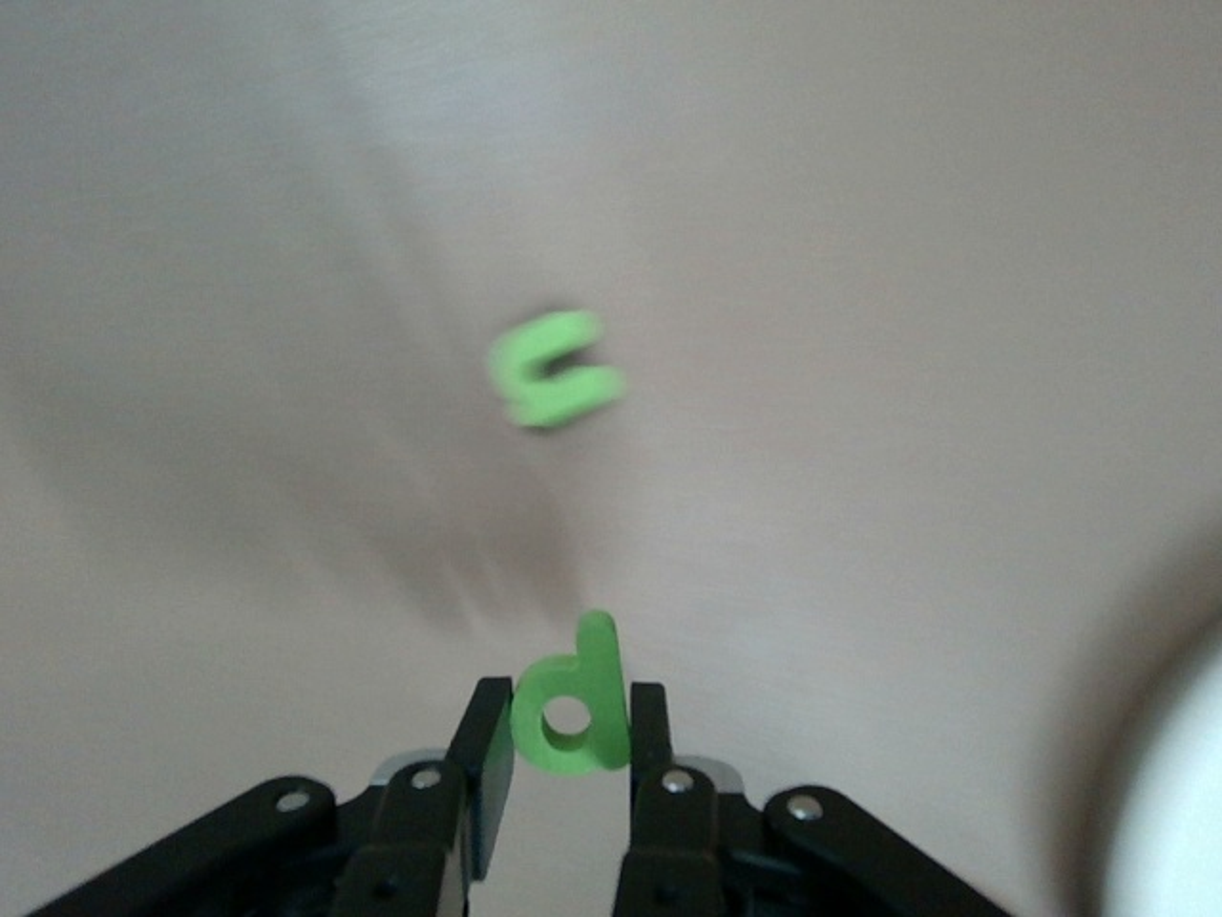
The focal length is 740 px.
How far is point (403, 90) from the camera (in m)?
0.167
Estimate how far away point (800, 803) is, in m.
0.110
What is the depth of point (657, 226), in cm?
17.7
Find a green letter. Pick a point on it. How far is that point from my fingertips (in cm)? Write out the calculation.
Where the fingertips would meet: at (570, 746), depth ≈ 16.4 cm
Green letter: at (587, 677), depth ≈ 14.9 cm
Forward = object depth − fingertip depth = 14.9 − 16.4 = -1.5 cm
Right of the fingertips ≈ 0.4 cm
Down from the fingertips ≈ -2.0 cm
Distance = √(forward² + right² + down²) = √((-1.5)² + 0.4² + (-2.0)²) = 2.5 cm
